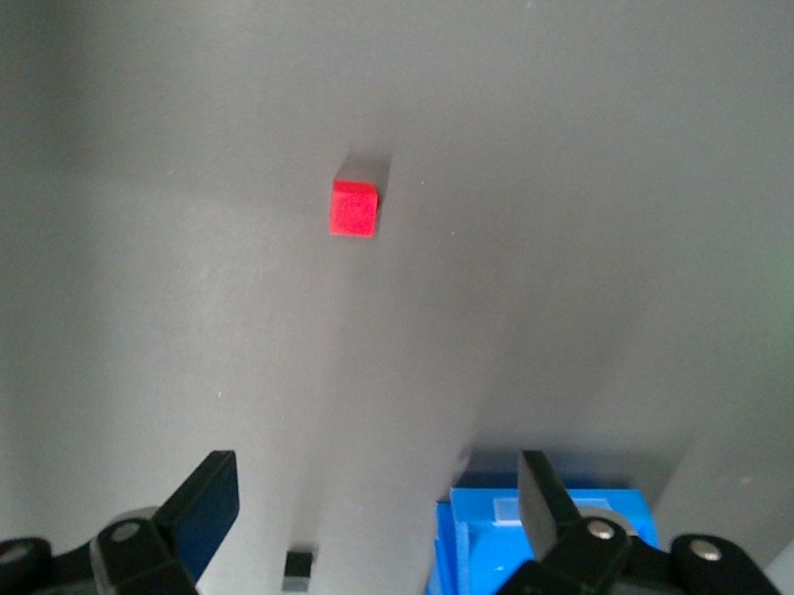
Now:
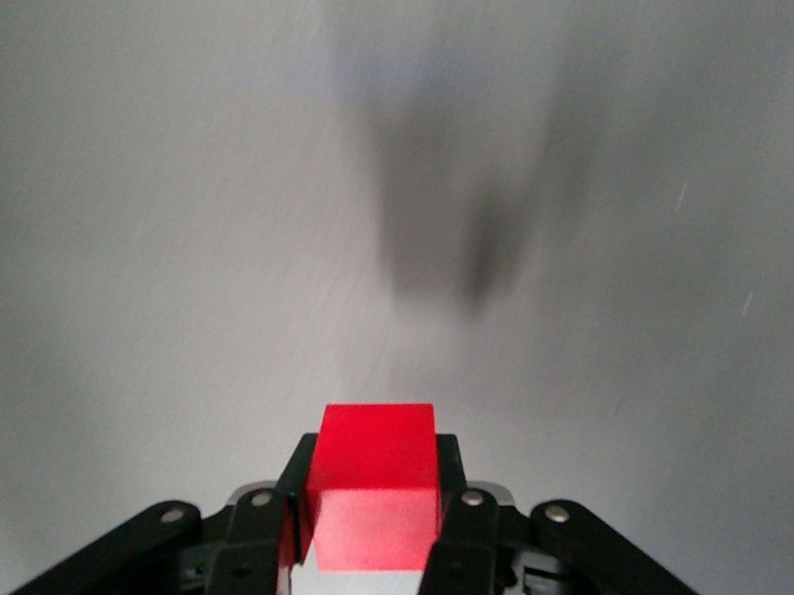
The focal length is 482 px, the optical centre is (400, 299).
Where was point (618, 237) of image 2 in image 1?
[390, 207]
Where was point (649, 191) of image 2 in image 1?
[401, 189]
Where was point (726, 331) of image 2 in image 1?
[436, 253]
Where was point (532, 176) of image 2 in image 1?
[355, 177]
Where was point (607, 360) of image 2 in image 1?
[388, 265]
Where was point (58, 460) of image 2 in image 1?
[72, 320]
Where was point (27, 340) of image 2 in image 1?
[79, 238]
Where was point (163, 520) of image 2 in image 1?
on the gripper
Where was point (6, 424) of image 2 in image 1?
[43, 293]
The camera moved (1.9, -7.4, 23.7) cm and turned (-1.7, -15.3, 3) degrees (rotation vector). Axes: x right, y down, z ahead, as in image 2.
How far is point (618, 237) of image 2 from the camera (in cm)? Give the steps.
Same point in image 1: (390, 207)
Lens distortion: small
Corrected for the turn = (390, 207) rotated by (1.7, 15.3, -3) degrees = (516, 186)
Shift in x = 516 - 618 = -102 px
Pixels from centre = 516 - 400 = 116 px
Depth = (focal length * move right - pixels from centre * move ahead) / shift = (482 * 1.9 - 116 * 23.7) / (-102) = (915.8 - 2749.2) / (-102) = -1833.4 / (-102) = 18.0 cm
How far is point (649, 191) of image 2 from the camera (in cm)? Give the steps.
Same point in image 1: (401, 189)
Lens distortion: small
Corrected for the turn = (401, 189) rotated by (1.7, 15.3, -3) degrees = (527, 166)
Shift in x = 527 - 649 = -122 px
Pixels from centre = 527 - 400 = 127 px
Depth = (focal length * move right - pixels from centre * move ahead) / shift = (482 * 1.9 - 127 * 23.7) / (-122) = (915.8 - 3009.9) / (-122) = -2094.1 / (-122) = 17.2 cm
